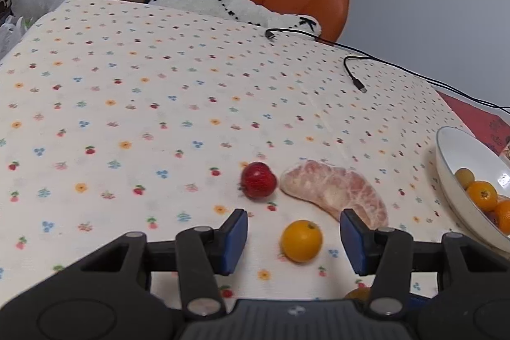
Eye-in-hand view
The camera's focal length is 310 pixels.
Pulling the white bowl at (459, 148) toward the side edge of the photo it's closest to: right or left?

right

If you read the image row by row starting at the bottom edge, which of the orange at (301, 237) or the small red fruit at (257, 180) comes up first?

the orange

